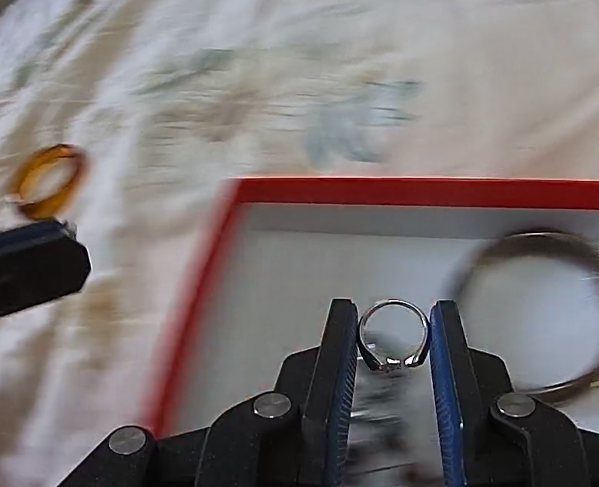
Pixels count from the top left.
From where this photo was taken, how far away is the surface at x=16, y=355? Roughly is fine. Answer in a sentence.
The z-distance from the camera to the surface at x=16, y=355 is 263 millimeters.

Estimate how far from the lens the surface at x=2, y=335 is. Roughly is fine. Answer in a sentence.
Judging by eye, the surface at x=2, y=335 is 279 millimeters from the camera.

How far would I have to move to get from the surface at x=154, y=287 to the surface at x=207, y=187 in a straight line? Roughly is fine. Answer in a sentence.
The direct distance between the surface at x=154, y=287 and the surface at x=207, y=187 works out to 68 millimeters.

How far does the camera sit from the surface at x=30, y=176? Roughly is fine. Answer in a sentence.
The camera is separated from the surface at x=30, y=176 by 371 millimeters.

